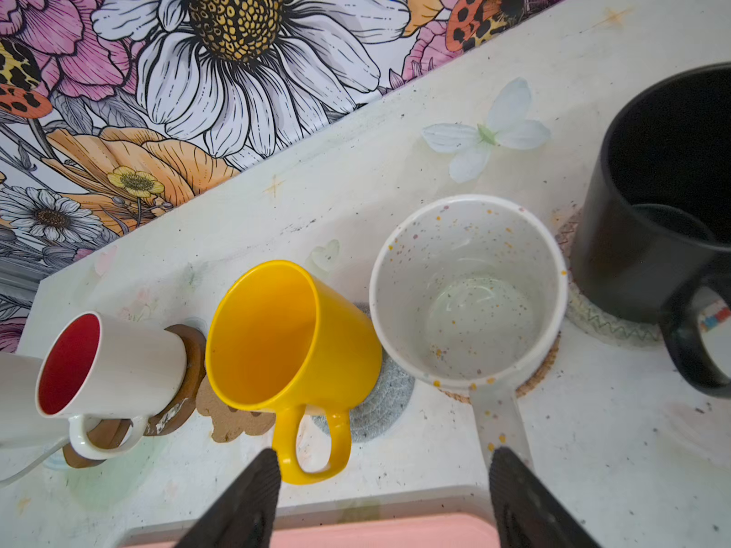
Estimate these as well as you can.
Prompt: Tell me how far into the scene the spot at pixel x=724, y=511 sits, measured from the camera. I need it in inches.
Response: 5.4 inches

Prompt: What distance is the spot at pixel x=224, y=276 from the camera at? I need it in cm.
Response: 37.7 centimetres

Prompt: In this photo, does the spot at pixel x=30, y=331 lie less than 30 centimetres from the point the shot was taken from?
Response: no

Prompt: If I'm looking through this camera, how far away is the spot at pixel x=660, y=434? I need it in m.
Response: 0.159 metres

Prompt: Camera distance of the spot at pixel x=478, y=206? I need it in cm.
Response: 15.5 centimetres

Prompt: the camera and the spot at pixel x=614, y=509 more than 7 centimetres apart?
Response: yes

